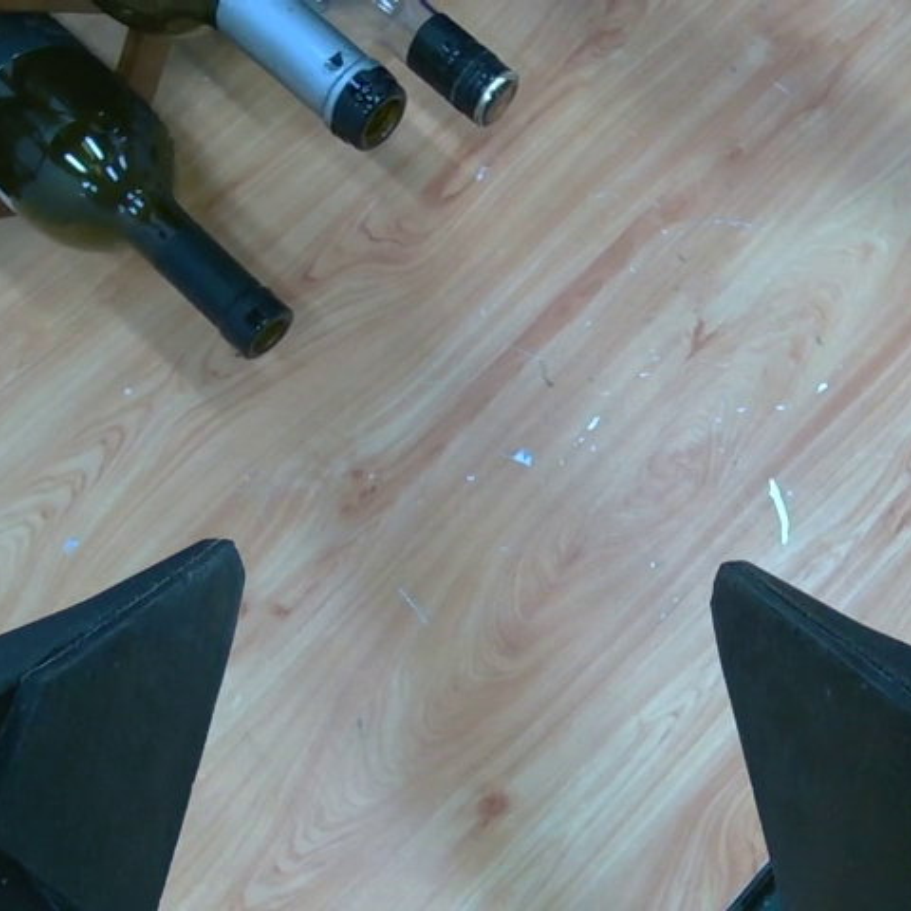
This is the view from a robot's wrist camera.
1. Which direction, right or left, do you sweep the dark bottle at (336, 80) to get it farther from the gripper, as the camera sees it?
left
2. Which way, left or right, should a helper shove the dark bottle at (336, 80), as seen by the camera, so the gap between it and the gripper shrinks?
right
